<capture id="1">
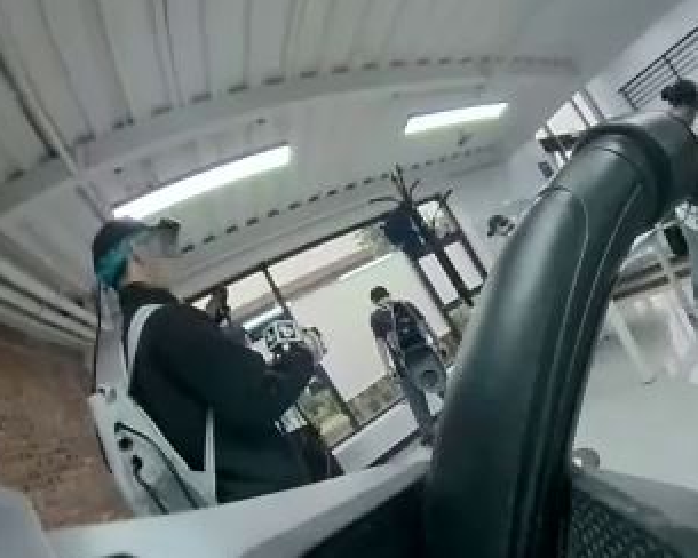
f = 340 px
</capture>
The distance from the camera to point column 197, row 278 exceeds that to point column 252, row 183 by 67 cm.
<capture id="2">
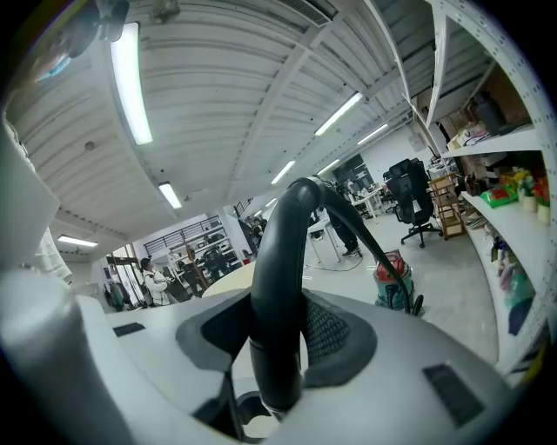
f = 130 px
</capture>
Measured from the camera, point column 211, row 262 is 303 cm away.
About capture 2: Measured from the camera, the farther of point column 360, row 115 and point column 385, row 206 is point column 385, row 206.
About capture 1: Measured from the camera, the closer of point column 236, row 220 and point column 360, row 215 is point column 236, row 220.
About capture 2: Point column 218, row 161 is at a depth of 258 cm.
